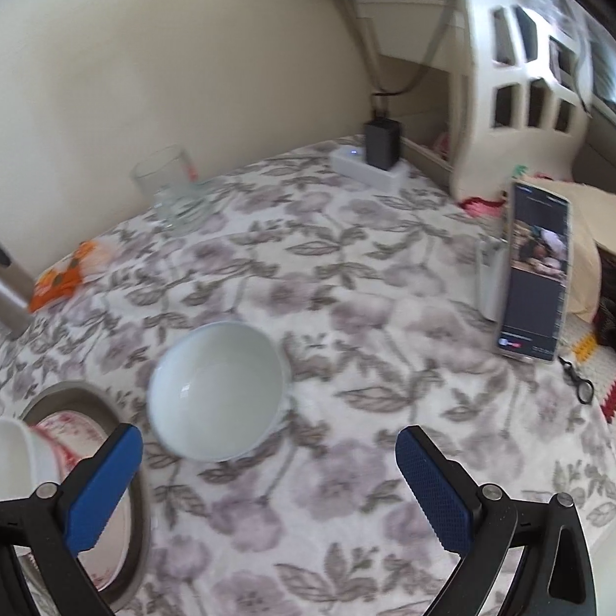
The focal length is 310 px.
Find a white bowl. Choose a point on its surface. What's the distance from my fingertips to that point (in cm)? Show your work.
Where the fingertips would meet: at (268, 420), depth ≈ 12.9 cm
White bowl: at (217, 386), depth ≈ 26.0 cm
Ahead = object depth - fingertip depth = 26.0 - 12.9 = 13.1 cm
Right of the fingertips ≈ -4.3 cm
Down from the fingertips ≈ 0.7 cm
Total distance = sqrt(ahead^2 + right^2 + down^2) = sqrt(13.1^2 + (-4.3)^2 + 0.7^2) = 13.8 cm
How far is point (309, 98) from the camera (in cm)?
42.8
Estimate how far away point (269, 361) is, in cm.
23.8
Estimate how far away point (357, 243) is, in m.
0.33
